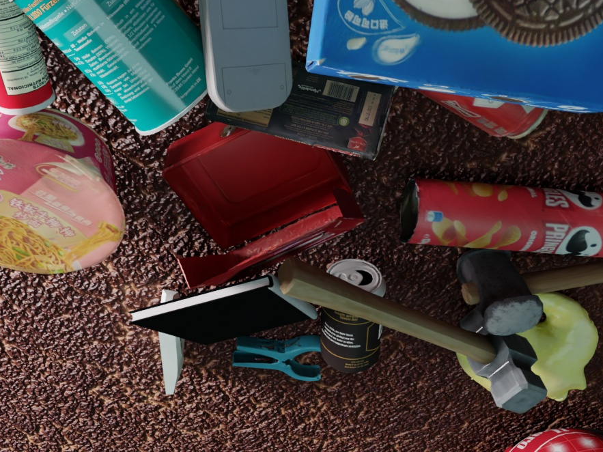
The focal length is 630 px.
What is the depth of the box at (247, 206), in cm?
60.5
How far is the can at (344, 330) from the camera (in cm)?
72.7
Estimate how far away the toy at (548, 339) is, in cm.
77.2
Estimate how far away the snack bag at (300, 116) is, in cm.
53.7
